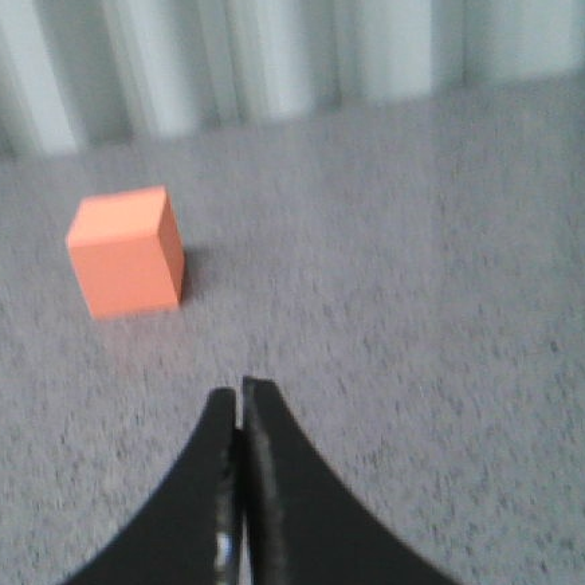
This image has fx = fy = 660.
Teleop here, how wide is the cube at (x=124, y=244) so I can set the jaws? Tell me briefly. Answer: 0.079 metres or so.
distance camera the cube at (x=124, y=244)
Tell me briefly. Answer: Depth: 0.414 metres.
